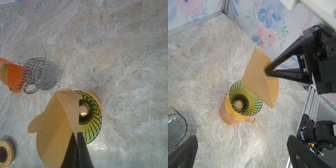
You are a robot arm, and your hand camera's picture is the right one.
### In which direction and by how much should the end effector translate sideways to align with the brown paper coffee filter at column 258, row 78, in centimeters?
Something like 3.3 cm to the right.

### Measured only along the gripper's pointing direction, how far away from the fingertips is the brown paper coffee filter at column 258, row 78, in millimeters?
123 mm from the fingertips.

